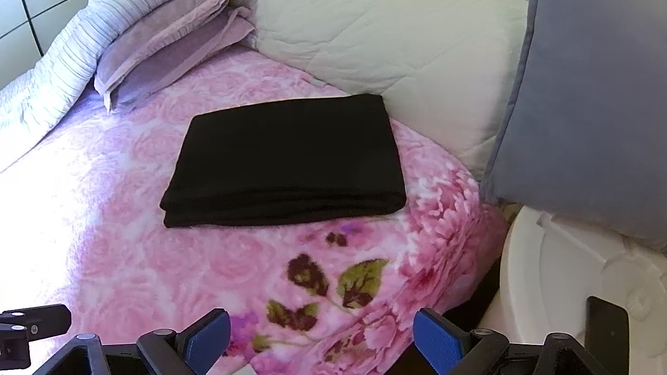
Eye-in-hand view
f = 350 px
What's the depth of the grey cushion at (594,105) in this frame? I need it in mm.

344

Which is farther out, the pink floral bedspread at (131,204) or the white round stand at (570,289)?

pink floral bedspread

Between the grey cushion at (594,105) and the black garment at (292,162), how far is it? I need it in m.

0.458

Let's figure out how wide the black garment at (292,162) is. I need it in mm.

361

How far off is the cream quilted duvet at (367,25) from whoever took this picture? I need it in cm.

60.4

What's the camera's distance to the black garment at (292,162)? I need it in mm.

524

